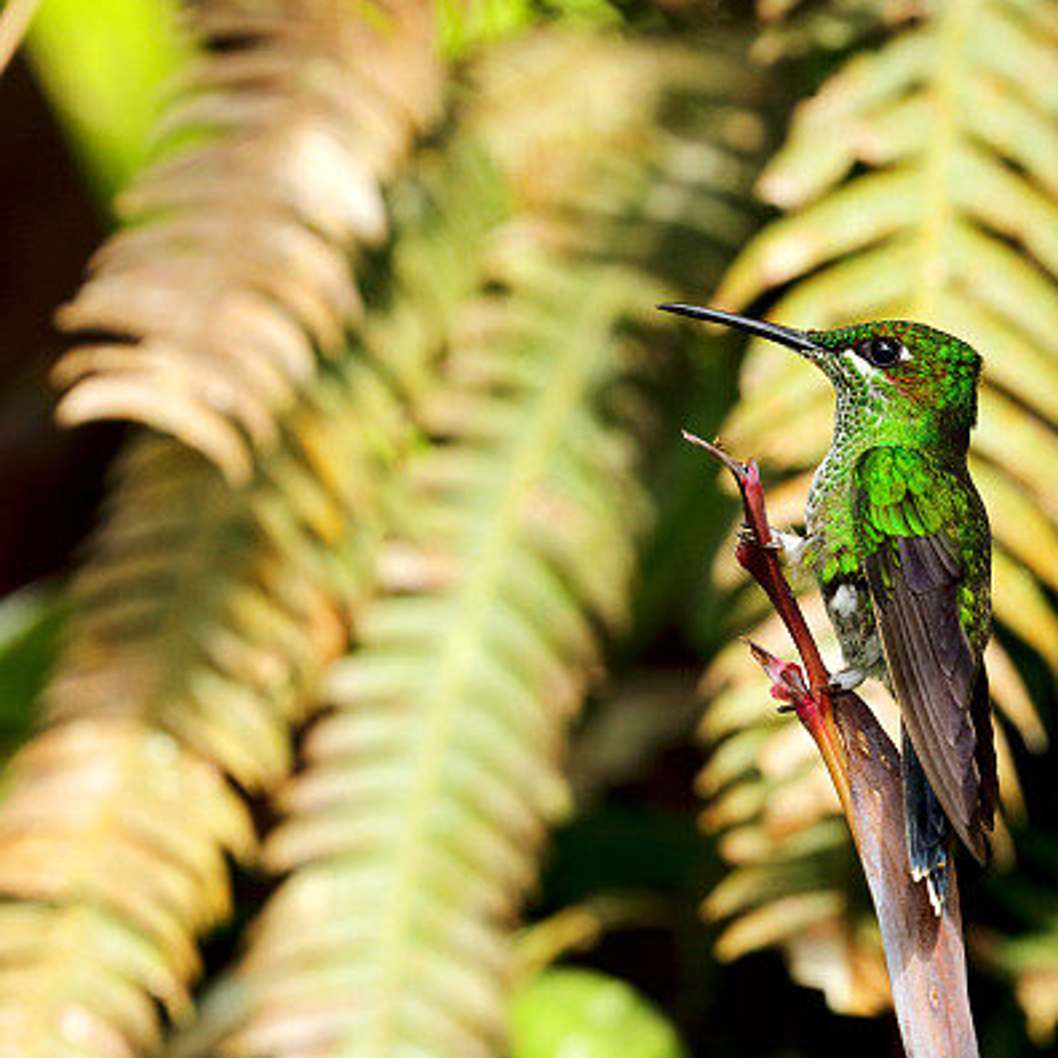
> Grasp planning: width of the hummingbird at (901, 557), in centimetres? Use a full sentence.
Side to side, the width of the hummingbird at (901, 557) is about 2.9 cm.
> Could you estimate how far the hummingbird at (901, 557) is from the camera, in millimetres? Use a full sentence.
The camera is separated from the hummingbird at (901, 557) by 436 mm.
